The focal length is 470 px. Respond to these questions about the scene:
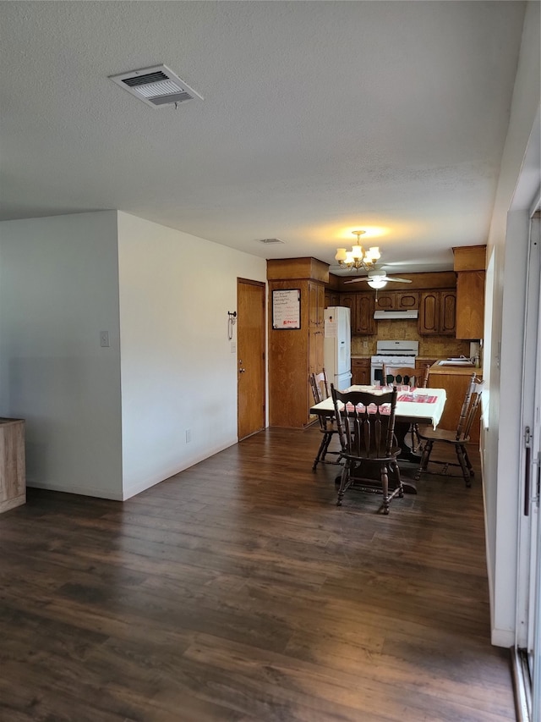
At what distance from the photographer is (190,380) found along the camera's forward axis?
491cm

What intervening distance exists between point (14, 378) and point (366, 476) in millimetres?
3298

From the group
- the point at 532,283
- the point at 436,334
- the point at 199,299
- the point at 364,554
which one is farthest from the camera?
the point at 436,334

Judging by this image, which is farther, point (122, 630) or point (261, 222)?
point (261, 222)

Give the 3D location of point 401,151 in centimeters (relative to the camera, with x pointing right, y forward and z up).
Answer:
(71, 256, 113)

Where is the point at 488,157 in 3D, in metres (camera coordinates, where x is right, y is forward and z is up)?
(1.21, 2.62, 1.13)

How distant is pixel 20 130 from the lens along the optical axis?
2.28 m

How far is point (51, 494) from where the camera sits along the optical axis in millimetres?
4160

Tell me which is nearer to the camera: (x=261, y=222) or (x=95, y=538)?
(x=95, y=538)

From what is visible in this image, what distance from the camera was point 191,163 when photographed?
275cm

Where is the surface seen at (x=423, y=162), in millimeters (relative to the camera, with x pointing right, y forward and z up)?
(887, 2729, 1144)

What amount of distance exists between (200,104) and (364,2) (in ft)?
2.81

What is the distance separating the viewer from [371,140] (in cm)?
240

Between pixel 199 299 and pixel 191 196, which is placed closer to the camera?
pixel 191 196

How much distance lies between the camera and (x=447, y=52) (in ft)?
5.38

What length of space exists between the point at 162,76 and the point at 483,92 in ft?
4.17

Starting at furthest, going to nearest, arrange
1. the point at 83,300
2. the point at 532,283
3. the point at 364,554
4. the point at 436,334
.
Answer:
1. the point at 436,334
2. the point at 83,300
3. the point at 364,554
4. the point at 532,283

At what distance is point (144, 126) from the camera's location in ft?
7.33

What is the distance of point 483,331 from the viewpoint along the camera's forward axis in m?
5.79

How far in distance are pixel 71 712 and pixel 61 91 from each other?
242cm

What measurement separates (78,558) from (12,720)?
49.7 inches

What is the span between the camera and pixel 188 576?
2750mm

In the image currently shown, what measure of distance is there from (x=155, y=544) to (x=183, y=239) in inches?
115
